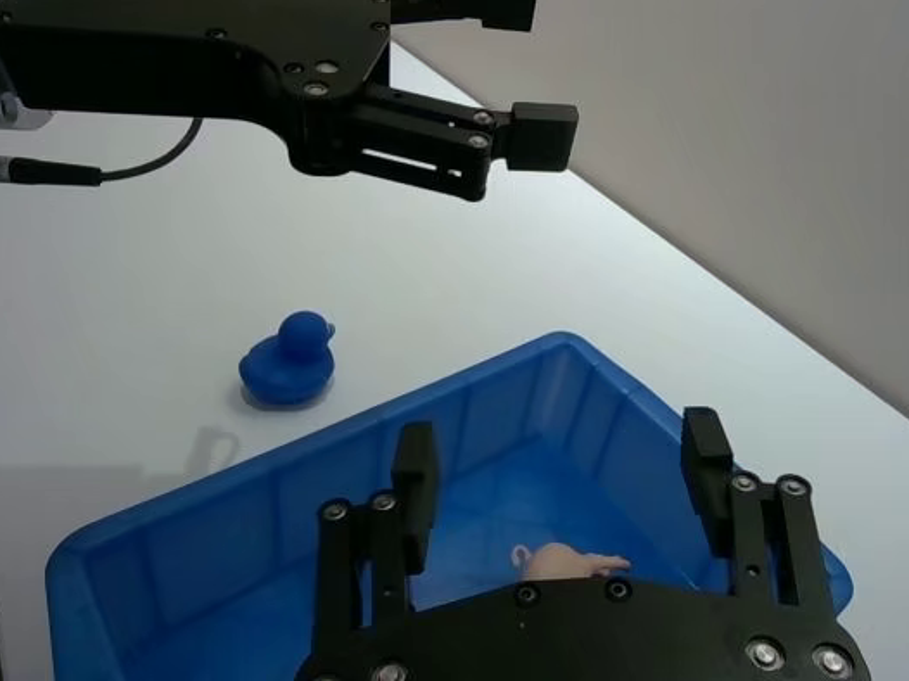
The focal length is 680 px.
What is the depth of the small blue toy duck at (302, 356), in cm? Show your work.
Physical size ≈ 5.8 cm
Edge pixels: (252, 401), (335, 327)
Size in the image = √((335 - 252)² + (401 - 327)²) = 111 px
Distance from the camera = focal length × physical size / size in the image = 680 × 5.8 / 111 = 35.5 cm
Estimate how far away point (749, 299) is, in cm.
56.6
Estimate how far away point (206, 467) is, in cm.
33.8
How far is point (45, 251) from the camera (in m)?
0.443
